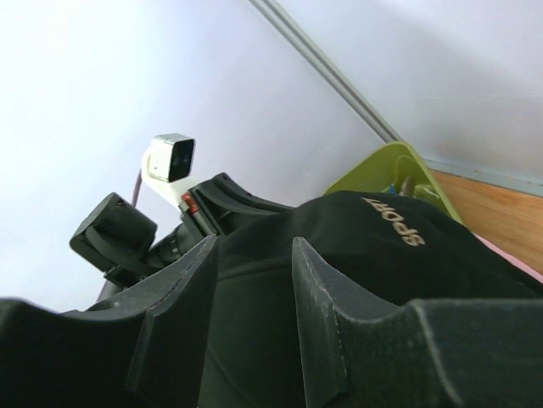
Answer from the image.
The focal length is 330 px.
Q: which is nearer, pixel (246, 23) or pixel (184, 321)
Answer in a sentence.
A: Pretty sure it's pixel (184, 321).
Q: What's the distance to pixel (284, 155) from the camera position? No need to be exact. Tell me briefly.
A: Looks like 0.83 m.
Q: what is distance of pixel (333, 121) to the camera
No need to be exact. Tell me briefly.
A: About 0.85 m from the camera.
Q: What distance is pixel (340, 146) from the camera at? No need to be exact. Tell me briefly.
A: Roughly 0.88 m.
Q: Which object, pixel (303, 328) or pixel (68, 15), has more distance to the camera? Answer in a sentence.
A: Pixel (68, 15) is the more distant one.
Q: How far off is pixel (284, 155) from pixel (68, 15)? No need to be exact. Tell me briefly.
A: About 0.52 m apart.
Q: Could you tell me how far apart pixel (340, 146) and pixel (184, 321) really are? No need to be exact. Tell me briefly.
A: Roughly 0.83 m.
